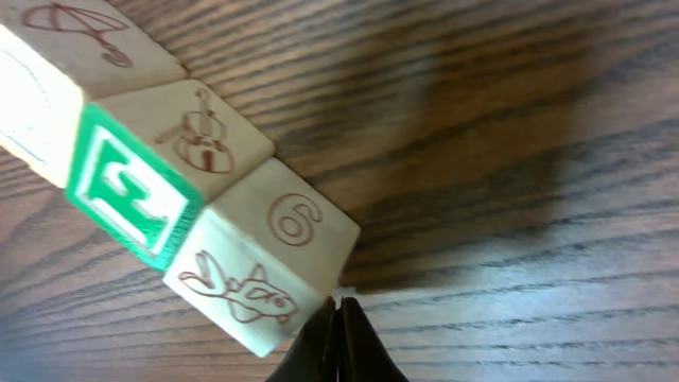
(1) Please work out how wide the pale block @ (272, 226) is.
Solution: It's about 2.9 centimeters across.
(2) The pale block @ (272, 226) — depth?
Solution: It's roughly 7.2 centimeters from the lens.
